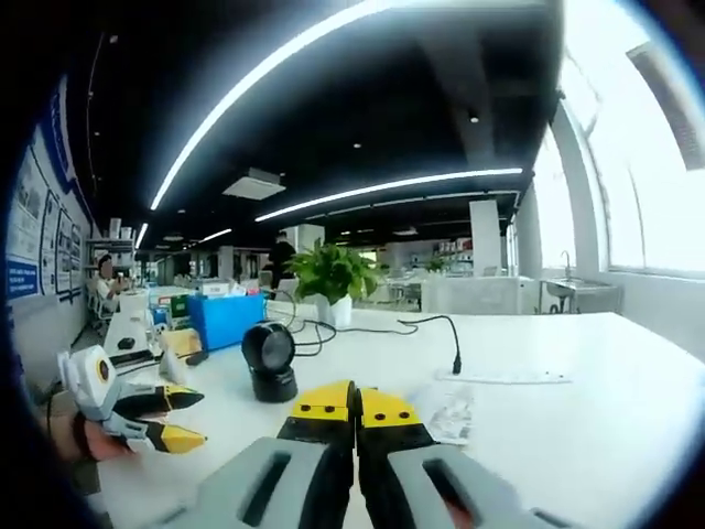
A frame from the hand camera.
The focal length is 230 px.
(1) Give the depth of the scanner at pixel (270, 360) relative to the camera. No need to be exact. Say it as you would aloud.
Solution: One foot.
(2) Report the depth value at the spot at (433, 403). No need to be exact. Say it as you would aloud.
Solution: One foot.
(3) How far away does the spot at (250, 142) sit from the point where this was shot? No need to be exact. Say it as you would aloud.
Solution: Eight feet.
